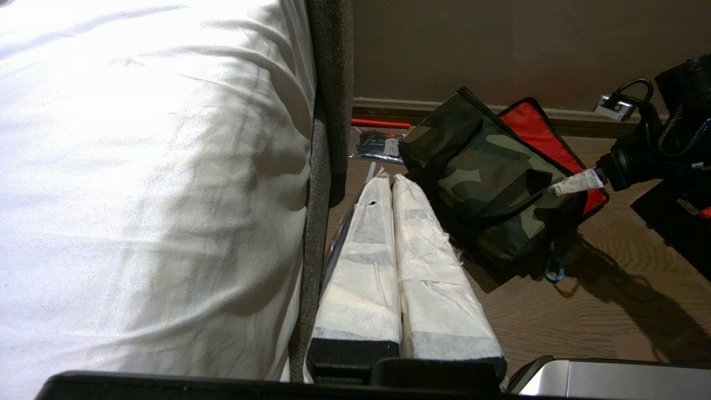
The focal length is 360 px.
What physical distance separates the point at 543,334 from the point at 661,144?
16.45 inches

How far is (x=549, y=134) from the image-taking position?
81.8cm

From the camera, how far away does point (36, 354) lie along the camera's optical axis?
14.6 centimetres

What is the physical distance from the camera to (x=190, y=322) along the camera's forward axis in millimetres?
183

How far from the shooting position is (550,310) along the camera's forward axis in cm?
72.7

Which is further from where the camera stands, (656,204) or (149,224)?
(656,204)

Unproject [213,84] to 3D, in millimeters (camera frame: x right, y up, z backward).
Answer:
(-96, 81, -239)

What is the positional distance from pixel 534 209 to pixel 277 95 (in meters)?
0.478

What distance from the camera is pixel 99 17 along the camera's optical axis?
0.240 meters

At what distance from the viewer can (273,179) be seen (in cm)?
31.1

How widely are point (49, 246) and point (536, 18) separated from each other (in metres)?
0.818

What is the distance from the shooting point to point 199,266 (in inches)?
7.68

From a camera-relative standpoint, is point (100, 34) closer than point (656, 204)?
Yes

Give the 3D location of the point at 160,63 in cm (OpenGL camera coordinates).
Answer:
(-12.6, 9.1, -22.8)

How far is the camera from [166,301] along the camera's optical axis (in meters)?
0.175

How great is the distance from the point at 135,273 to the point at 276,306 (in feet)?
0.431

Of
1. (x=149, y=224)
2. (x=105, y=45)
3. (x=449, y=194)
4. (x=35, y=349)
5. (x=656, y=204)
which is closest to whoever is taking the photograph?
(x=35, y=349)

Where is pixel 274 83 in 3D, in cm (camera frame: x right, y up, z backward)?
(-7.0, 10.5, -30.5)

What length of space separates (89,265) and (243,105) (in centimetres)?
14.1

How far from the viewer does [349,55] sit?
0.537m

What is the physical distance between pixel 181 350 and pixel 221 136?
0.417 feet

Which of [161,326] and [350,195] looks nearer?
[161,326]

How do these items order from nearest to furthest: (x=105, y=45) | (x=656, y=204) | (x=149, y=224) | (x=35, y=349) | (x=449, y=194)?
(x=35, y=349) → (x=149, y=224) → (x=105, y=45) → (x=449, y=194) → (x=656, y=204)
